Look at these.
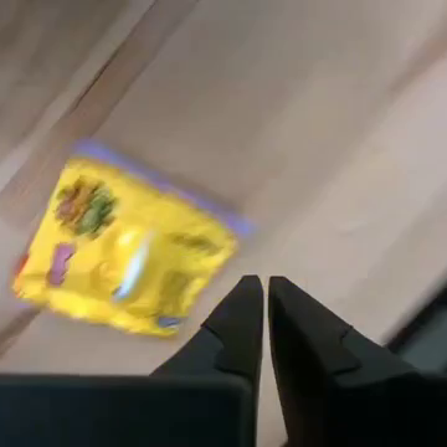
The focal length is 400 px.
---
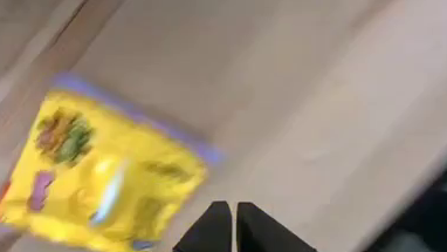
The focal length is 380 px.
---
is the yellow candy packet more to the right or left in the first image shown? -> left
